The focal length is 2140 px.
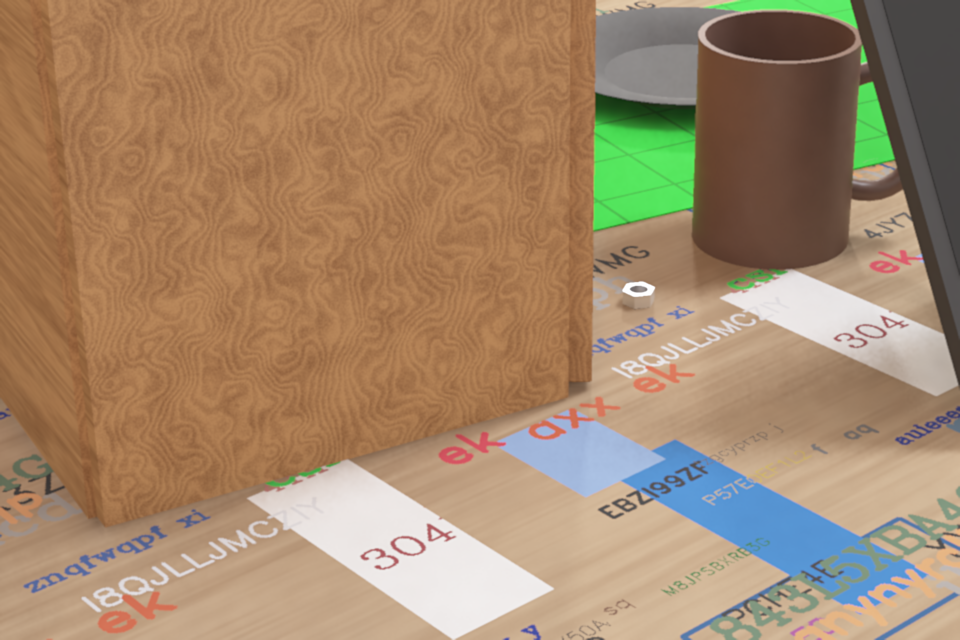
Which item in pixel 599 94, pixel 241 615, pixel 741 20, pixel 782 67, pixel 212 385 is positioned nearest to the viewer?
pixel 241 615

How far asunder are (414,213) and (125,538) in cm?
16.3

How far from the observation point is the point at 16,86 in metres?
0.757

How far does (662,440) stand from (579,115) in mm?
134

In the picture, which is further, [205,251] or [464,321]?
[464,321]

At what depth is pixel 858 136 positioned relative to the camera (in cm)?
114.0

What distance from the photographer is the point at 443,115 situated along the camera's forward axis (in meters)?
0.803

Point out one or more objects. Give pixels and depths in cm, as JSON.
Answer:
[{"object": "mug", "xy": [778, 138], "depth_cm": 96.8}]

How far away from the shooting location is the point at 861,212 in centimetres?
105.4

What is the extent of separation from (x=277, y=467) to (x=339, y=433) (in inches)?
1.10

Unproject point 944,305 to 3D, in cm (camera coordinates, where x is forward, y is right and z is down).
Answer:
(84.6, 18.4, -0.6)

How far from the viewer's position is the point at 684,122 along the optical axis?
1.162 metres

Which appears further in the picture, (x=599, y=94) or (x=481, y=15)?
(x=599, y=94)

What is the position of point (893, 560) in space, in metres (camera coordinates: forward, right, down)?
(0.777, 0.150, 0.087)

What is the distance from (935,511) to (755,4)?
59.6 cm

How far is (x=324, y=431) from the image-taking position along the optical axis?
0.834 m

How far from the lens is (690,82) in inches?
47.45

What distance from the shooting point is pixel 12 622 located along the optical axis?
0.750 meters
